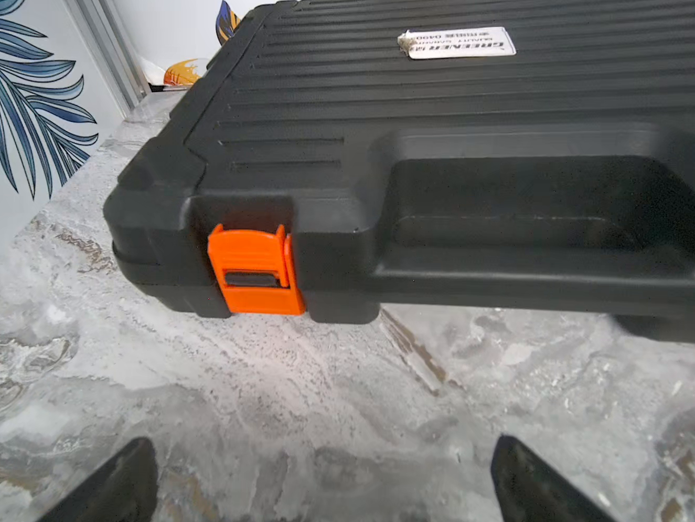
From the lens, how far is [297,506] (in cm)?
13.6

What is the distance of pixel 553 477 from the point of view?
8.0 cm

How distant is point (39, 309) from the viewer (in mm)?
202

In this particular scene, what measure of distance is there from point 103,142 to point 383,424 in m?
0.369

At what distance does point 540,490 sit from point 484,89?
0.161m

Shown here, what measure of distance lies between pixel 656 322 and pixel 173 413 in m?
0.216

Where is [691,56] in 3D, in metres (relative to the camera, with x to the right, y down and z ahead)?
(0.165, -0.092, 0.180)

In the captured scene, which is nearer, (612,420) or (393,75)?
(612,420)

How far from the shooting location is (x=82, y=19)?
35.5cm

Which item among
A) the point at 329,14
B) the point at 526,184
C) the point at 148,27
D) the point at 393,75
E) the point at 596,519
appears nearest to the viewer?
the point at 596,519

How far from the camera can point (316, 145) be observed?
0.159 metres

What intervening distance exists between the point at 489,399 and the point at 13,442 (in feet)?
0.715

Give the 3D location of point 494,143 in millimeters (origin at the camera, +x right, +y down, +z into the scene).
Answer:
(62, -47, 156)

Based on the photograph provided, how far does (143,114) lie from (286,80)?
241 mm

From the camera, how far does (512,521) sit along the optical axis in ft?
0.298

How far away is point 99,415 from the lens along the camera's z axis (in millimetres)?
160

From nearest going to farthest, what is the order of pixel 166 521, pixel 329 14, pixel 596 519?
1. pixel 596 519
2. pixel 166 521
3. pixel 329 14

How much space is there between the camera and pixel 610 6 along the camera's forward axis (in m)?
0.231

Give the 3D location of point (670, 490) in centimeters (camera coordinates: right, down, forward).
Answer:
(11.8, 7.9, 13.8)

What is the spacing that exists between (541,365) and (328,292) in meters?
0.105

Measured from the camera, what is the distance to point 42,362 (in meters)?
0.179

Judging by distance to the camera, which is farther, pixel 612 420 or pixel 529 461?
pixel 612 420

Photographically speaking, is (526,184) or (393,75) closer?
(526,184)
